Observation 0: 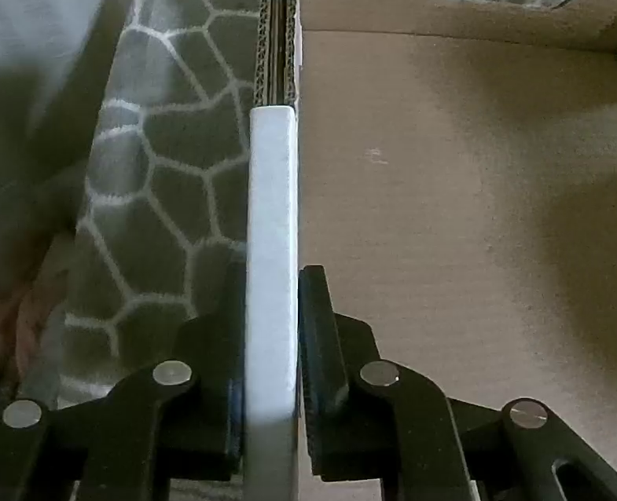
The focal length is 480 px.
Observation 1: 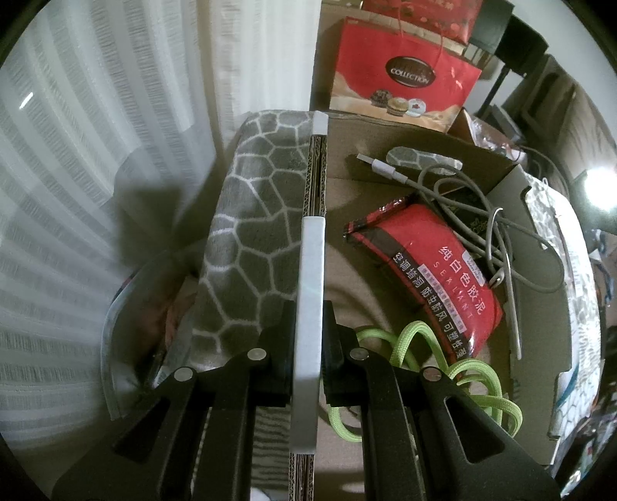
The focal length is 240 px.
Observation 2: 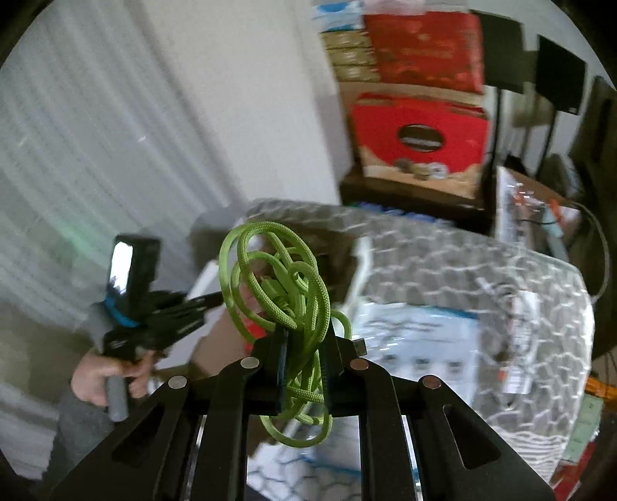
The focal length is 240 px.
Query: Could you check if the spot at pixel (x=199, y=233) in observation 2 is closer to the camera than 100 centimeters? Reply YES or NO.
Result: YES
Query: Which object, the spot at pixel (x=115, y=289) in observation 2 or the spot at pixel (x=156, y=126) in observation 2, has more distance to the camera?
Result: spot at pixel (x=156, y=126) in observation 2
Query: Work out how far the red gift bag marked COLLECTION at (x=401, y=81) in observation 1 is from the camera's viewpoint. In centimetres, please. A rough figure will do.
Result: 40
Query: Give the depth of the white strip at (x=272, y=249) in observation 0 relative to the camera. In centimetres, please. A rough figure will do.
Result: 9
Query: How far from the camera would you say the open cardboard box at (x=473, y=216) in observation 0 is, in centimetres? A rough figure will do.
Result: 16
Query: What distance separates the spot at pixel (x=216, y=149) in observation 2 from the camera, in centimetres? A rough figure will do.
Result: 35
